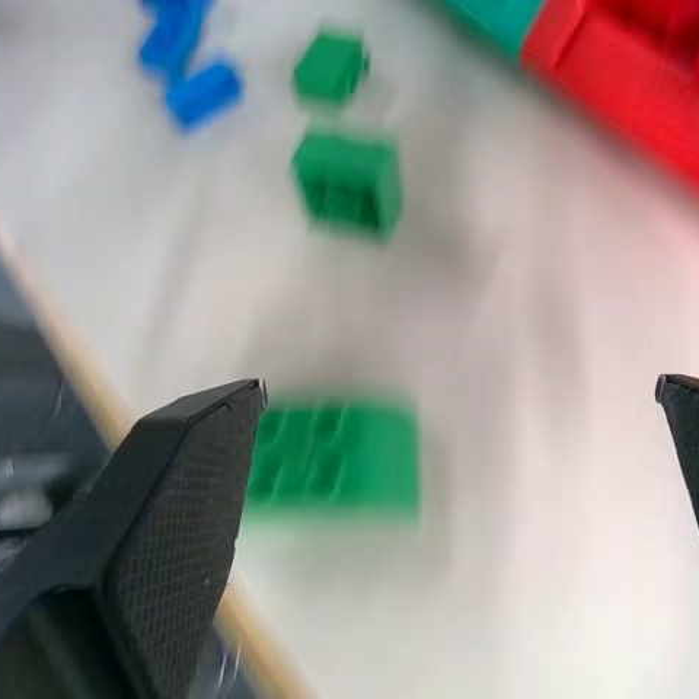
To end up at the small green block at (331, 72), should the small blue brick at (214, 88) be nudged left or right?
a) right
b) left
a
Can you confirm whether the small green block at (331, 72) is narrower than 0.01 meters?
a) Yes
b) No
b
